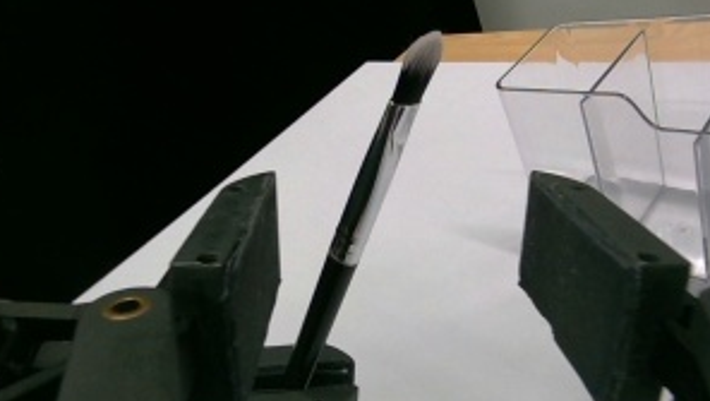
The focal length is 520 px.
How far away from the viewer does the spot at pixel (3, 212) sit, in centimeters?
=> 109.1 centimeters
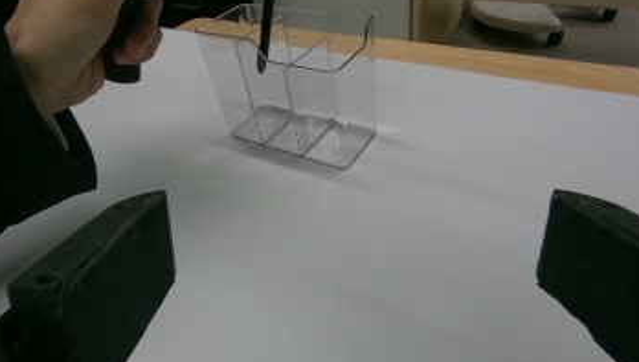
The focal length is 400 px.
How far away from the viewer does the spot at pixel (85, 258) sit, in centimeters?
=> 6.4 centimeters
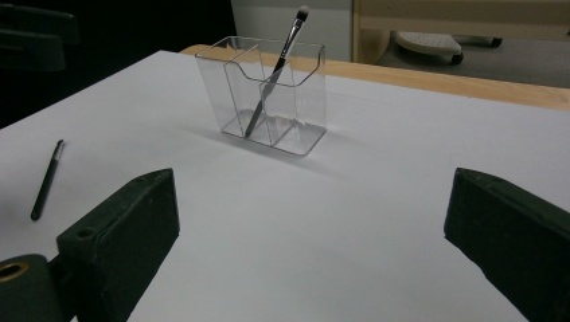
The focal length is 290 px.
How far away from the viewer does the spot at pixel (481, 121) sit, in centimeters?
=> 32.4 centimeters
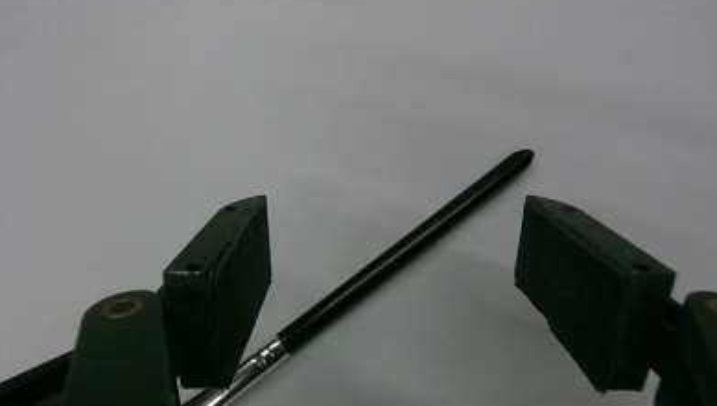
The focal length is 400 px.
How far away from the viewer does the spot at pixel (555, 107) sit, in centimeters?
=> 14.9 centimeters
